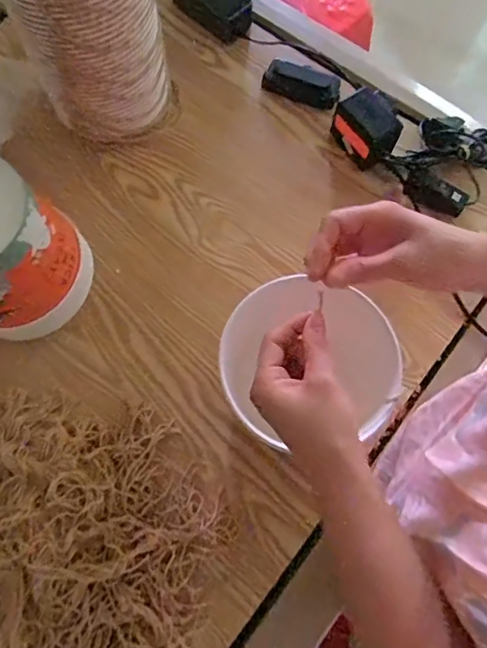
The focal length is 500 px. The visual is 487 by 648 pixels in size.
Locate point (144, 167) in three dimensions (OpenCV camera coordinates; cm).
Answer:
(-13.4, -21.2, 65.3)

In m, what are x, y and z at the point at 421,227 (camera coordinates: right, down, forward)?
(0.127, -0.070, 0.361)

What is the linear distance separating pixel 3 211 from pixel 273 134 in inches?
15.39

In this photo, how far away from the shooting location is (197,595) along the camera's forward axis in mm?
526

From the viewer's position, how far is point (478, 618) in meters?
0.305

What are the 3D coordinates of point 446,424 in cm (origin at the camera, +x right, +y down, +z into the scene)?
(19.0, 9.2, 49.7)

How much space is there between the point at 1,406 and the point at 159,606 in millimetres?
265

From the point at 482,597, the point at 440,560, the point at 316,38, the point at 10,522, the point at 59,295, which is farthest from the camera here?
the point at 316,38

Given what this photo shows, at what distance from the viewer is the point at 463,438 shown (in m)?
0.450

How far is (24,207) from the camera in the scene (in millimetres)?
448

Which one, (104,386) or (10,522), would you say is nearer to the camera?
(10,522)

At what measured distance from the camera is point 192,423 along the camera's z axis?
0.576m

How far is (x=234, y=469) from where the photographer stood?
1.867 feet

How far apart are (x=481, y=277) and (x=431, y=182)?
31.7cm

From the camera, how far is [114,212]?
2.082 feet

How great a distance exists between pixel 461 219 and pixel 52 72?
0.571 metres

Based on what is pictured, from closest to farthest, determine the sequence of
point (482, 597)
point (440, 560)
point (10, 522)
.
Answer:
point (482, 597), point (440, 560), point (10, 522)

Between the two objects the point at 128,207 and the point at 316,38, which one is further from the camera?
the point at 316,38

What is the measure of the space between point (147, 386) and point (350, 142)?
0.404 metres

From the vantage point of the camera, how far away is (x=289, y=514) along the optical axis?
0.562 meters

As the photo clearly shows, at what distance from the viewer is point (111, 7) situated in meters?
0.473

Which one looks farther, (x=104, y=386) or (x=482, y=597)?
(x=104, y=386)

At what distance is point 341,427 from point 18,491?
0.340 meters
